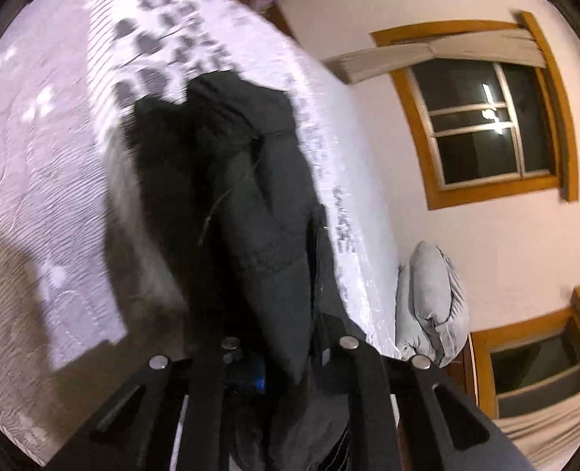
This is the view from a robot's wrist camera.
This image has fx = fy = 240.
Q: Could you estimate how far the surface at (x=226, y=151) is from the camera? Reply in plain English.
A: Looks like 0.093 m.
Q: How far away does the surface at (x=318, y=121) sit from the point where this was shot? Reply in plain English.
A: 0.484 m or so.
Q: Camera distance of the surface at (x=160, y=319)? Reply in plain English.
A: Estimated at 0.116 m.
